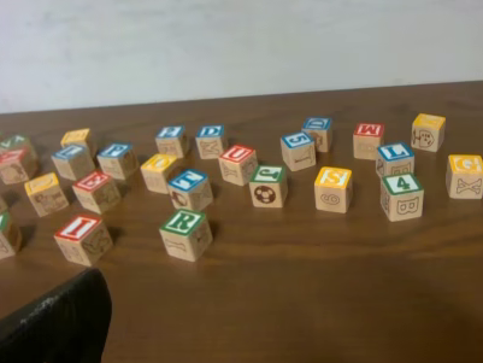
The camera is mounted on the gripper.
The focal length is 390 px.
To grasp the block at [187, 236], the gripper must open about five centimetres.
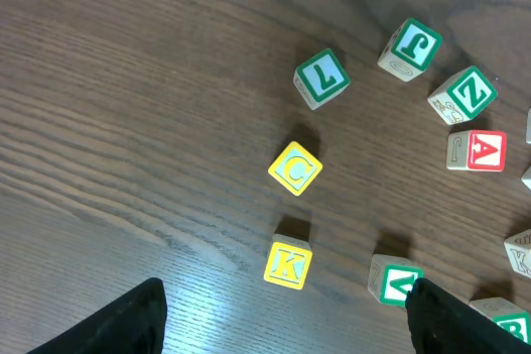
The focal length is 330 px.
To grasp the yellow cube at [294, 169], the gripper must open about three centimetres.
